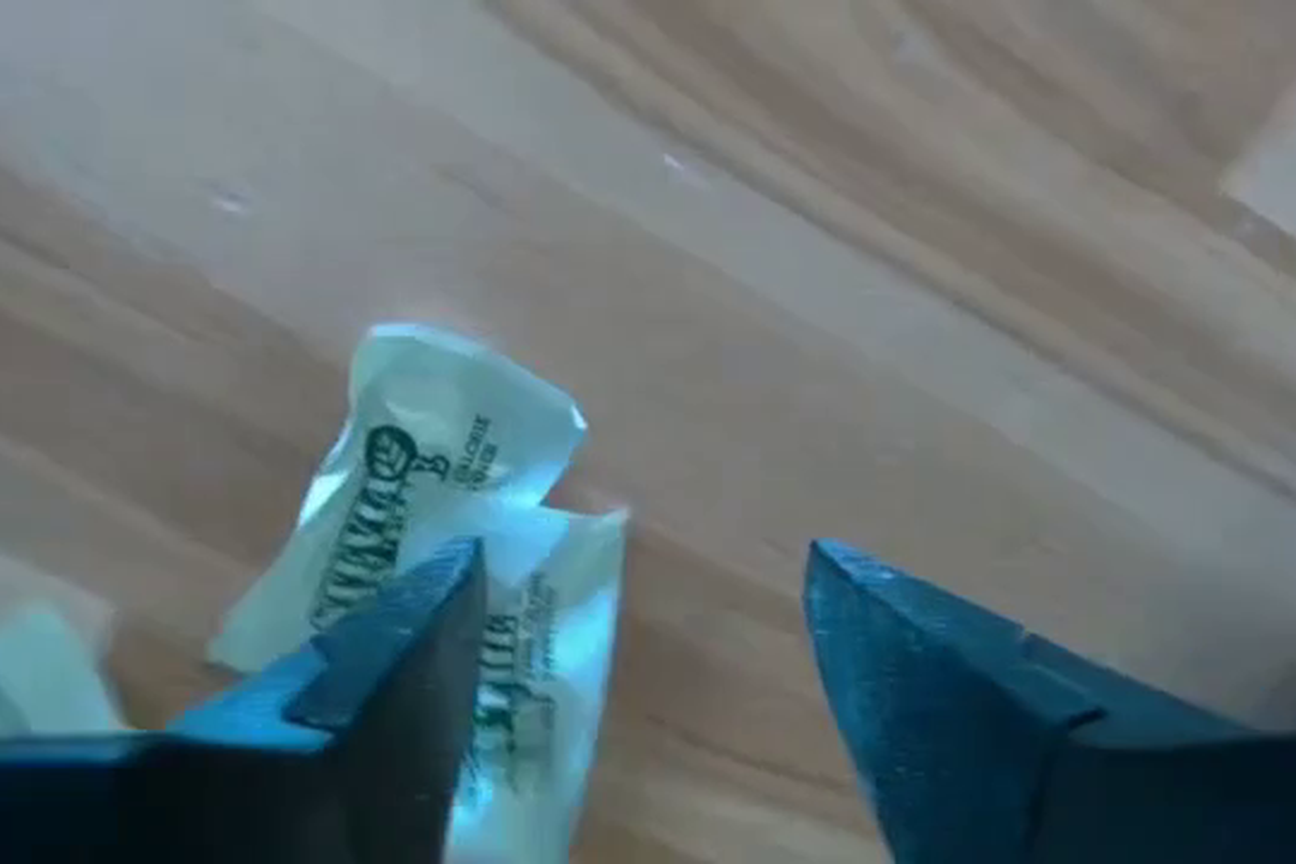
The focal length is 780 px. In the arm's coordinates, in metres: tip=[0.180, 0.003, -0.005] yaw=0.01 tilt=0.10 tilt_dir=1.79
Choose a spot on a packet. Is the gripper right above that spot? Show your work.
Packet: pixel (459, 428)
Spot straight below the gripper: (649, 539)
Error right in the image: about -0.028 m
Error up in the image: about 0.018 m
Image right, in the arm's axes = (cos(yaw), sin(yaw)) = (cos(0.01), sin(0.01)) = (1.000, 0.010)
Image up, in the arm's axes = (-sin(yaw), cos(yaw)) = (-0.010, 1.000)
Move = error right * image right + error up * image up = -0.028 * (1.000, 0.010) + 0.018 * (-0.010, 1.000) = (-0.028, 0.018) m
New position = tip + move = (0.180, 0.003) + (-0.028, 0.018) = (0.152, 0.021) m
Distance to move = sqrt((-0.028)^2 + 0.018^2) = 0.033 m
Lined up (within 0.02 m)? 0.033 >= 0.02, so no
